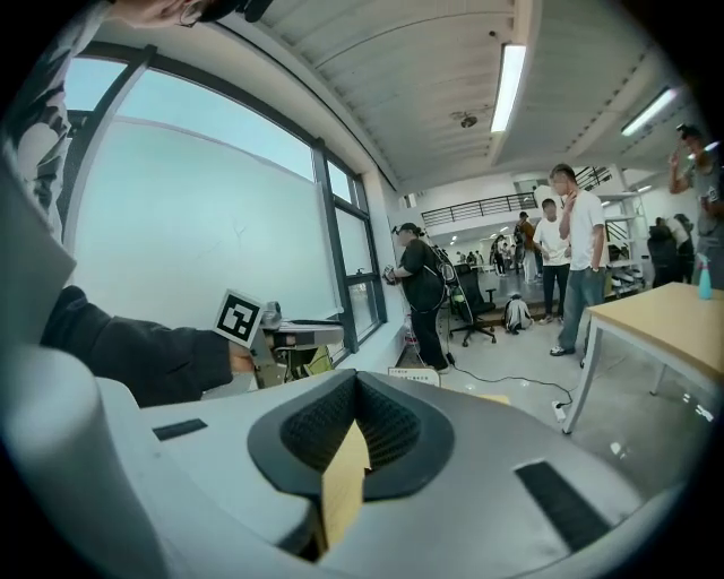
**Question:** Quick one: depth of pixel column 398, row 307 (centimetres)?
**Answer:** about 220.2 centimetres

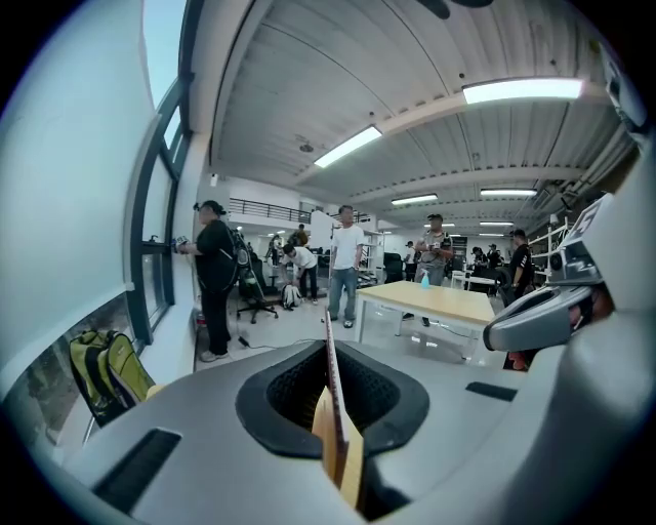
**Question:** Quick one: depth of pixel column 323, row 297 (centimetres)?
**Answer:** about 348.3 centimetres

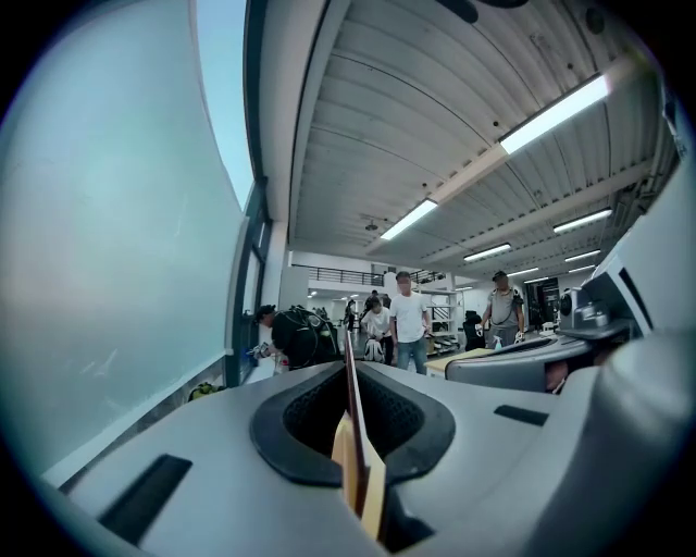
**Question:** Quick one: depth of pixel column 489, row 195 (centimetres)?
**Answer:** about 180.8 centimetres

